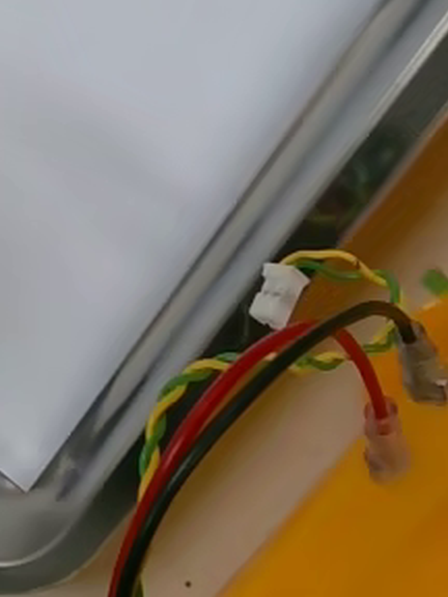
What's the spatial distance between the spot at (430, 197) and the spot at (337, 542), in metres?

0.088

In this picture, how far from the camera is the spot at (69, 287), in metres?

0.215

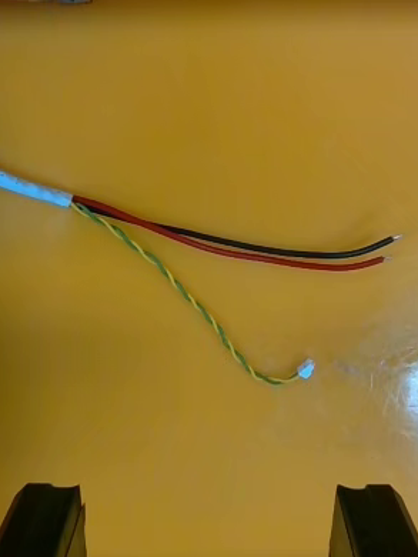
What's the spatial distance between the spot at (113, 33) and the spot at (320, 537), in metres?

0.208

In this picture, how far from the camera is the spot at (113, 33), in metres?

0.148

